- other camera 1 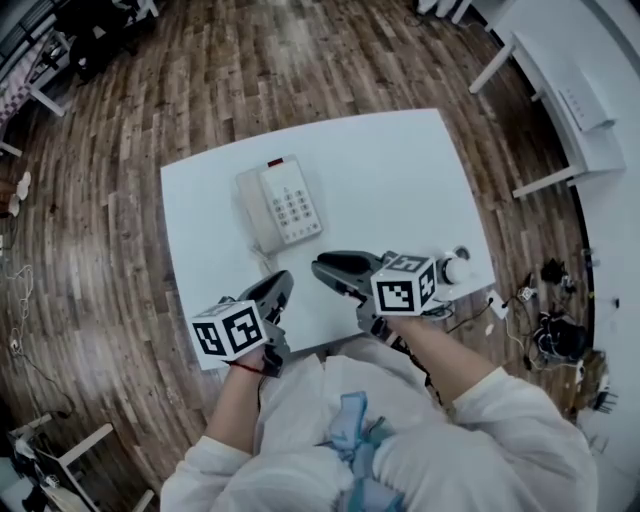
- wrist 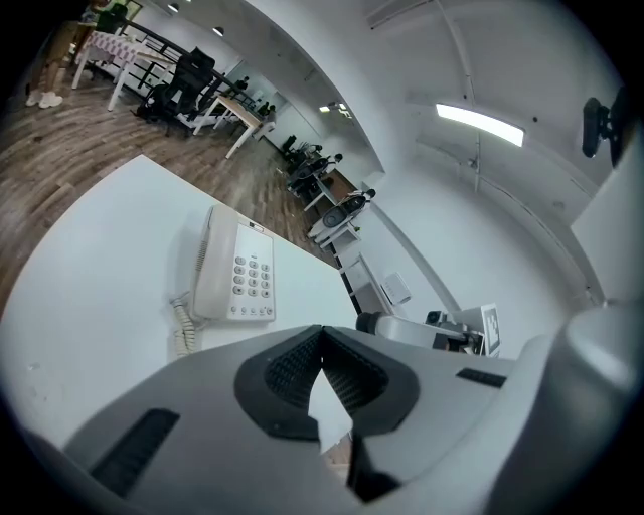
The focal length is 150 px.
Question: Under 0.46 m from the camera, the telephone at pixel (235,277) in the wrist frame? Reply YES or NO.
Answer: YES

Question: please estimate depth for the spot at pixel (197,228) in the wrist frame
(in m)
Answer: Around 0.28 m.

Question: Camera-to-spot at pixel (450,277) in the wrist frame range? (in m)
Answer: Its depth is about 1.75 m.

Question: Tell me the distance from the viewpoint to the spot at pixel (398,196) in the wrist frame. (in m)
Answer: The depth is 2.72 m.

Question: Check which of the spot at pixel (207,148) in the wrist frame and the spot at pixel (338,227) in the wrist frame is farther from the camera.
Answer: The spot at pixel (338,227) in the wrist frame sits farther back.

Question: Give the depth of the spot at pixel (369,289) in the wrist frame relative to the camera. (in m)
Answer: I'd say 2.55 m.

